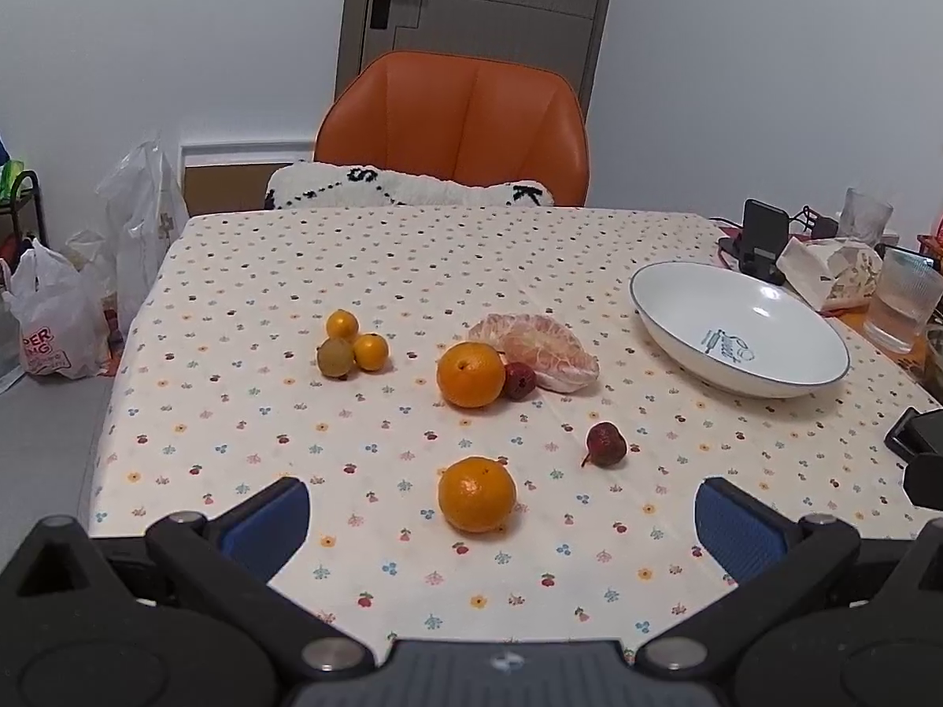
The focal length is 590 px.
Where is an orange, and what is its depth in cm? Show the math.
Location: (473, 490)
Endpoints: (438, 494), (515, 494)
Apparent size = 515 - 438 = 77 px
Physical size ~ 3.9 cm
Depth = focal length * physical size / apparent size = 590 * 3.9 / 77 = 29.9 cm
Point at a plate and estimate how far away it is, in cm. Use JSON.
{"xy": [748, 338], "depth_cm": 52.3}
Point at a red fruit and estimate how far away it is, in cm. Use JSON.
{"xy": [521, 380], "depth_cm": 39.2}
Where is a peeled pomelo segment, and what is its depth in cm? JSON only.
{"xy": [539, 341], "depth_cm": 42.6}
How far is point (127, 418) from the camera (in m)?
0.312
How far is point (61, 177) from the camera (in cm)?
143.2
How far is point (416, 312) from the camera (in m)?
0.479
